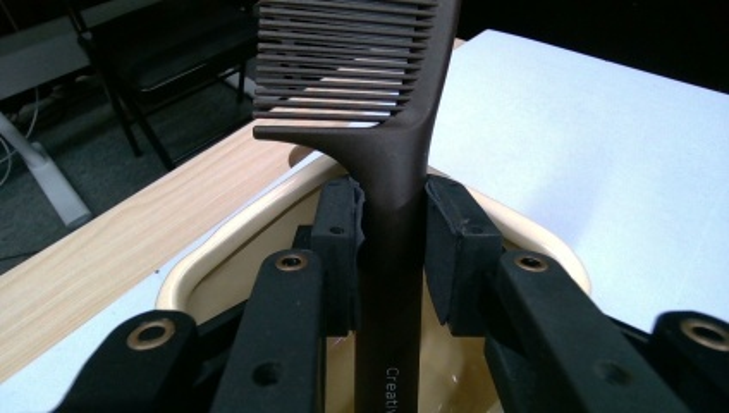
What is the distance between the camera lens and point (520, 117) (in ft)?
0.98

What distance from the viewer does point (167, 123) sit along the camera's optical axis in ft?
4.56

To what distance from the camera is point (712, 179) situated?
247mm

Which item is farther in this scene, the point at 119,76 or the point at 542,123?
the point at 119,76

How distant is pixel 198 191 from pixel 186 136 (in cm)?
118.1

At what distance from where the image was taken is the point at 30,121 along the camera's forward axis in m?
1.38

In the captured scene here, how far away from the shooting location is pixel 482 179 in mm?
256

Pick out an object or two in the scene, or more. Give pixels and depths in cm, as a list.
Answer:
- handle [391, 258]: 10.3 cm

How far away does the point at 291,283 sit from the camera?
67 millimetres

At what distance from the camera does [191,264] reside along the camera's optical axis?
0.09 m

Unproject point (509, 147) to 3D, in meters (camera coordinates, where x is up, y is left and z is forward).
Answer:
(0.044, -0.108, 0.276)

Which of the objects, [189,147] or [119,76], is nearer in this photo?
[119,76]

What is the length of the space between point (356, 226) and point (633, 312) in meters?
0.18

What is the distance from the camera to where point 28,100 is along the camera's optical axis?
4.477 feet

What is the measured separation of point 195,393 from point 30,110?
72.42 inches

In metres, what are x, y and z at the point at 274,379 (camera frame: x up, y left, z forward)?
(-0.024, 0.013, 0.052)

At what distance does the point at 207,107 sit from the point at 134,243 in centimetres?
133.1

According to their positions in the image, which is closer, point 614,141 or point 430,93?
point 430,93
